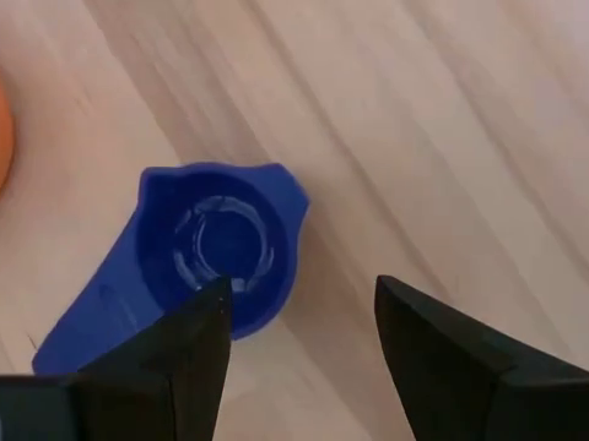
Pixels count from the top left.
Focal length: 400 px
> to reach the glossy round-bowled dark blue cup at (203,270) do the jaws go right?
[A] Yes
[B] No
[B] No
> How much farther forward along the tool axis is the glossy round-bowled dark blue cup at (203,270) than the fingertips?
2.9 cm.
